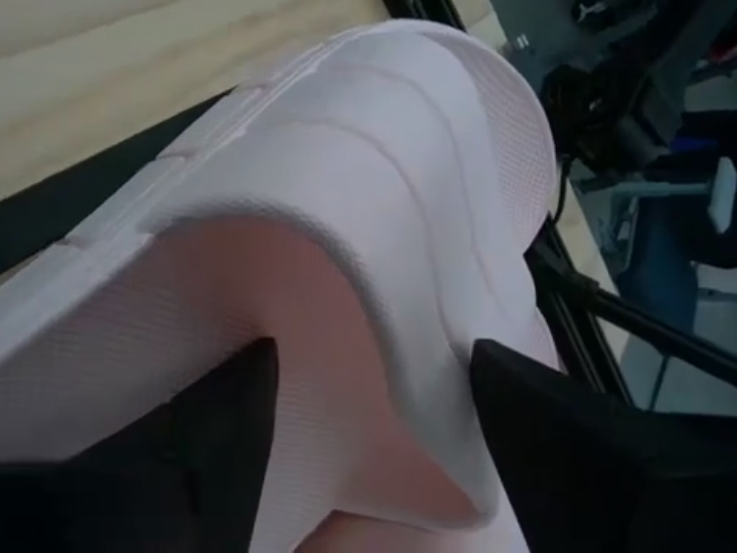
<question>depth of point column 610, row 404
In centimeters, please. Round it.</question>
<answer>around 8 cm</answer>
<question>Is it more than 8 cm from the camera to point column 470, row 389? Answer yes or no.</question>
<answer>yes</answer>
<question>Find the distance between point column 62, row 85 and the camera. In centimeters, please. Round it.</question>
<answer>around 23 cm</answer>
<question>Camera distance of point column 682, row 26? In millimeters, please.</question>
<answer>around 386 mm</answer>
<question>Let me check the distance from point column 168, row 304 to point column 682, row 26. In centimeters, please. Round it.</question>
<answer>around 44 cm</answer>
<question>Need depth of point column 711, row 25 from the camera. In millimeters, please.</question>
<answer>around 398 mm</answer>
